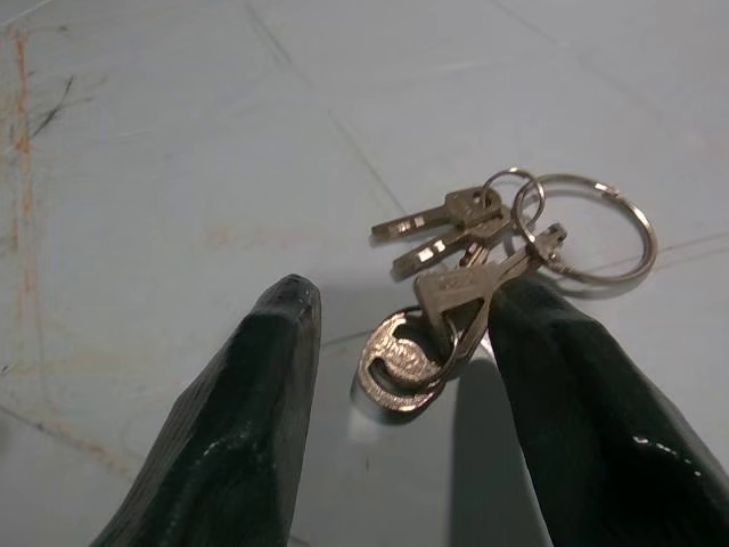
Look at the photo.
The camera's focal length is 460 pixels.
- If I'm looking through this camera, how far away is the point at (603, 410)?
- It's about 6.2 cm away.
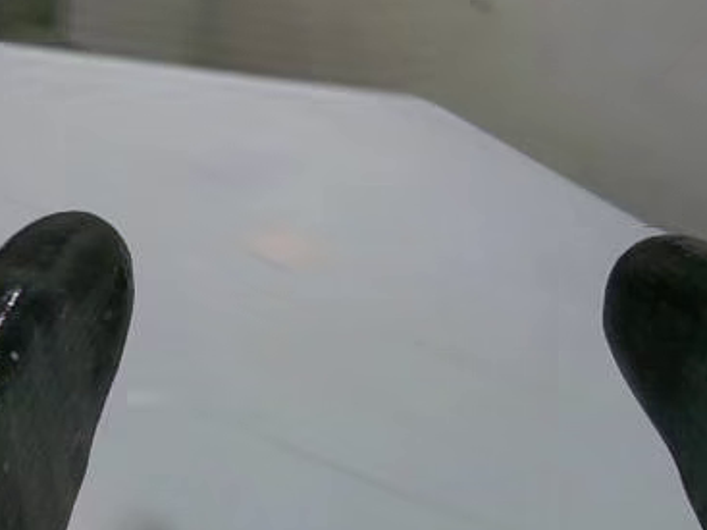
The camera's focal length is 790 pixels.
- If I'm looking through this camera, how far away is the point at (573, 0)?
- It's about 94.3 cm away.
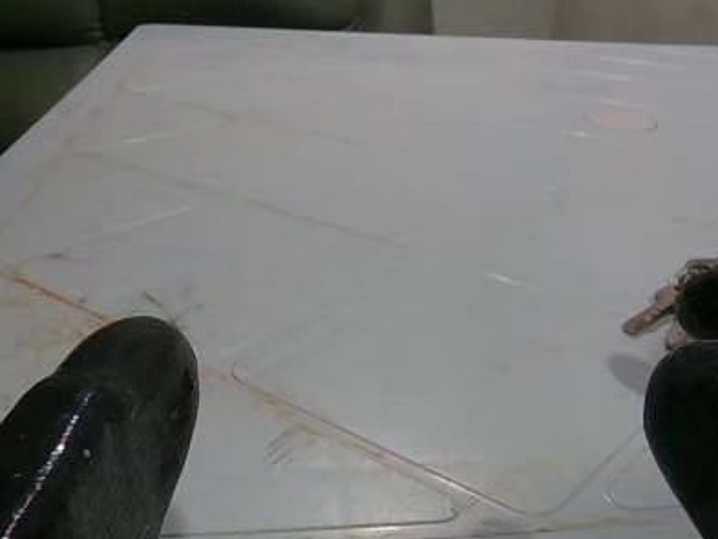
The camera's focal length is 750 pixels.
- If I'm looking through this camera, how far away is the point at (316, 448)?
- It's about 19.8 cm away.
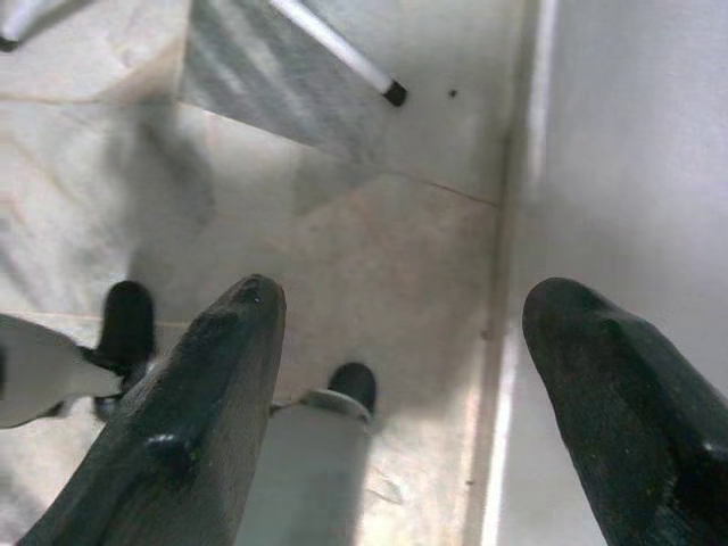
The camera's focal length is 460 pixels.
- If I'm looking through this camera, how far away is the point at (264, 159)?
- It's about 66.9 cm away.
